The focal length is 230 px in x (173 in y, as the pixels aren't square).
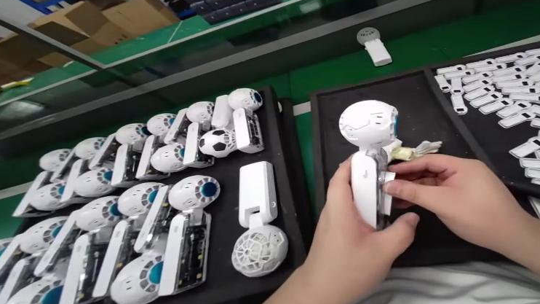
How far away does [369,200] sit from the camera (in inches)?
8.70

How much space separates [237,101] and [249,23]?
36.04 inches

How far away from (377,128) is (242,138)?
27.2 centimetres

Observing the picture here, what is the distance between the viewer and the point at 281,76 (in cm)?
68.0

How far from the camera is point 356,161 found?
21.9cm

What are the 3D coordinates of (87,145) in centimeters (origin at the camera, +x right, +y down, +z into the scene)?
(-37.2, -3.3, 63.4)

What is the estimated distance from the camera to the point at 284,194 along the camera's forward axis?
37.4 cm

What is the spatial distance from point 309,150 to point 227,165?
0.493 feet

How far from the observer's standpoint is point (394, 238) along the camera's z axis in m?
0.203

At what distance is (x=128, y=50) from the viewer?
1.411 m

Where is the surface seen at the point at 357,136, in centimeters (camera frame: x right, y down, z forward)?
(7.8, -1.6, 20.2)

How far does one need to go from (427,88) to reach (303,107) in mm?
289

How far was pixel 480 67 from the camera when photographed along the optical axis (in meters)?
0.324

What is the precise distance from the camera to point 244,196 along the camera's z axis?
1.234 ft

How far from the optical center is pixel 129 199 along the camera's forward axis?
0.465 m

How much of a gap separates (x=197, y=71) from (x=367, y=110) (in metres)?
0.957

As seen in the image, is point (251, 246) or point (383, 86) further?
point (383, 86)

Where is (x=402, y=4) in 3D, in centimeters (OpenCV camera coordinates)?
(46.7, -72.1, 62.1)

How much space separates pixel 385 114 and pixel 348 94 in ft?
1.036
